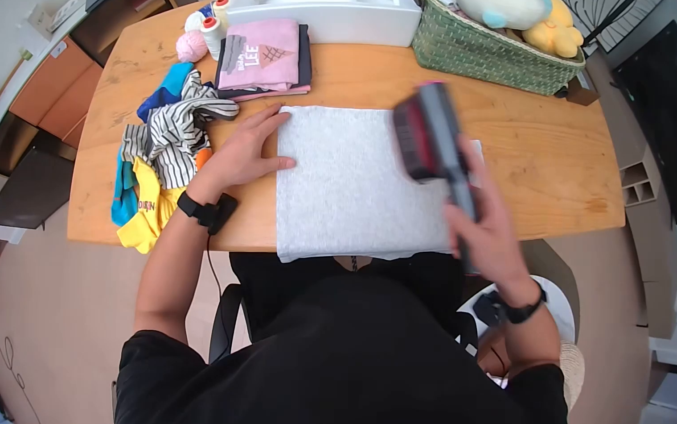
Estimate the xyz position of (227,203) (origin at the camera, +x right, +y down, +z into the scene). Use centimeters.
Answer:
(-17.9, -1.3, 42.1)

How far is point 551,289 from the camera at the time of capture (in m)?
0.810

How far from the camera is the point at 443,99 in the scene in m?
0.298

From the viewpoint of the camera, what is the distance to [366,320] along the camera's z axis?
1.273 ft

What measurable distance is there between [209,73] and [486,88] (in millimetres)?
596

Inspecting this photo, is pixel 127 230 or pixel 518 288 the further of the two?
pixel 127 230

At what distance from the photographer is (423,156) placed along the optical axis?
32.3 centimetres

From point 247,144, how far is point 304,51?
20.7 centimetres

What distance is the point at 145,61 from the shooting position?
1.591 feet

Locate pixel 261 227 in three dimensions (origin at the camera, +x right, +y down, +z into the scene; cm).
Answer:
(-12.8, 2.6, 44.9)

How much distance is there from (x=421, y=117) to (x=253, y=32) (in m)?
0.340

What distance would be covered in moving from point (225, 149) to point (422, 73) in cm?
40.7

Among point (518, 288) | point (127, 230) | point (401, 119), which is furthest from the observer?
point (127, 230)

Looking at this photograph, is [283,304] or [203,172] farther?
[283,304]

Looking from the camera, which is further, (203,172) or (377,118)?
(377,118)

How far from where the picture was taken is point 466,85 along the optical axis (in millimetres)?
498

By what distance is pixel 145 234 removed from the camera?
0.410m

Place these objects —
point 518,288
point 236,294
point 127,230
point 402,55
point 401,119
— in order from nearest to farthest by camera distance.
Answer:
point 518,288
point 401,119
point 127,230
point 402,55
point 236,294

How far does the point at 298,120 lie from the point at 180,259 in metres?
0.308

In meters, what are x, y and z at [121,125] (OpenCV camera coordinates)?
(-0.495, -0.196, 0.458)

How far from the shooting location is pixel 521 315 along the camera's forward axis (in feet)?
0.951

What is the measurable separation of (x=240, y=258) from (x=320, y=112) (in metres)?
0.344

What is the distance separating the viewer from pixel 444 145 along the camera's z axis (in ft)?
0.976
